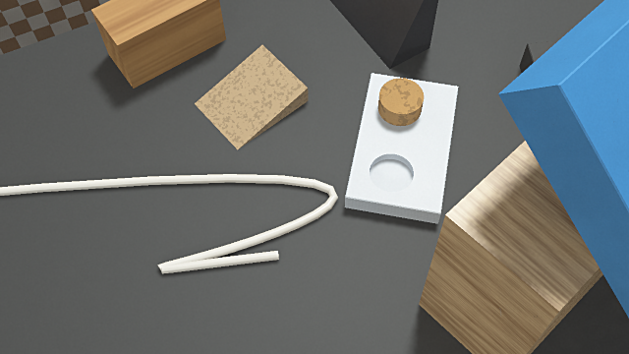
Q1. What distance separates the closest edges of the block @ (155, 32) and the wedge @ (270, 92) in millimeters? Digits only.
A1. 27

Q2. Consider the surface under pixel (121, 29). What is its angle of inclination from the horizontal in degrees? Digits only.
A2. 0

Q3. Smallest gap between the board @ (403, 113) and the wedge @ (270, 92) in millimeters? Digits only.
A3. 34

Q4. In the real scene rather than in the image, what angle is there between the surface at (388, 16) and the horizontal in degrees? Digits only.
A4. 69

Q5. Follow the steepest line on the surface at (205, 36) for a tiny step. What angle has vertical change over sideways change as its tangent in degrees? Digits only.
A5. 90

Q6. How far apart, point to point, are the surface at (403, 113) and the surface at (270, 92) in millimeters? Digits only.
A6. 79

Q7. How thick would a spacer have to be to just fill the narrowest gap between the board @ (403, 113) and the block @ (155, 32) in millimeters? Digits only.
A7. 95

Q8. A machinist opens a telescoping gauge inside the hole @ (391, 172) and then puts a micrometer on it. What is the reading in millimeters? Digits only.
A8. 24

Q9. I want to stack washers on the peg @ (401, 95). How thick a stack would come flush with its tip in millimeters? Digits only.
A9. 12

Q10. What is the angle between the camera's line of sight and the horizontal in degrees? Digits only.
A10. 60

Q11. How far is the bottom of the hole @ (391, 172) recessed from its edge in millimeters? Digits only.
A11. 6

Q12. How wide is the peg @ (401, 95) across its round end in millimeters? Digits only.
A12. 25

